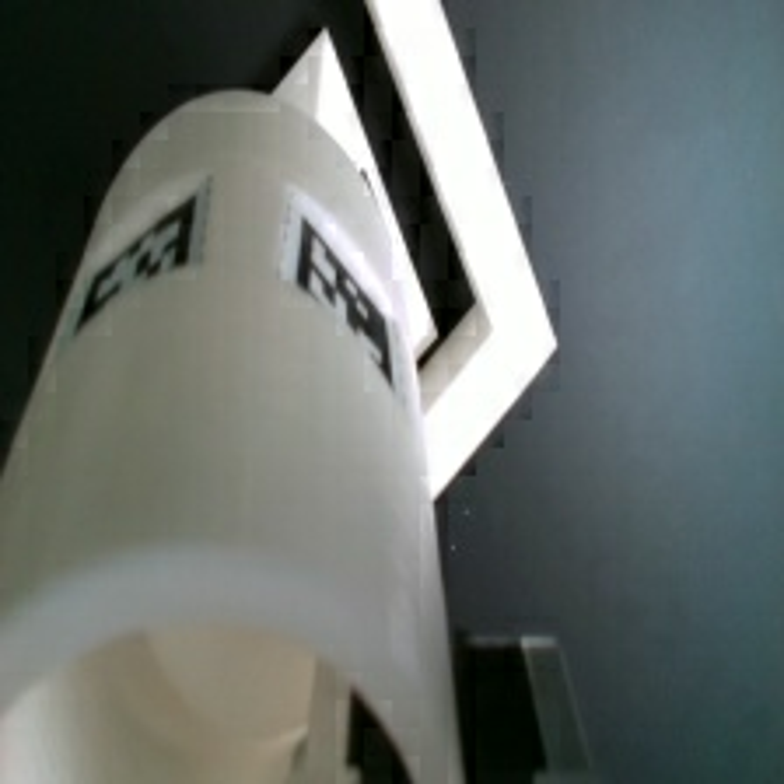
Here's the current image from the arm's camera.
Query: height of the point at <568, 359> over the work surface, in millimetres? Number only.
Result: 0
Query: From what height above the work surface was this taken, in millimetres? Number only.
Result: 240
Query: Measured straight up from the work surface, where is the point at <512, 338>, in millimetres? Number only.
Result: 28
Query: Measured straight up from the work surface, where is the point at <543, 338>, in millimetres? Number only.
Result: 28
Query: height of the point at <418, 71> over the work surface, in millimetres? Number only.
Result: 29
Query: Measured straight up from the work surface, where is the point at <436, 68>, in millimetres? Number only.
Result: 30
